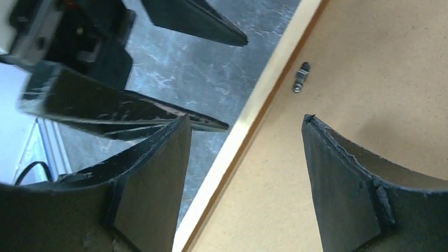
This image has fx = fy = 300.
The TCP must translate sideways to align with the brown backing board at 421,52, by ten centimetres right.
The side offset from the fingertips to the small metal clip at 302,73 works out to four centimetres right.
Only counting the approach direction, the small metal clip at 302,73 is forward of the fingertip plane by six centimetres.
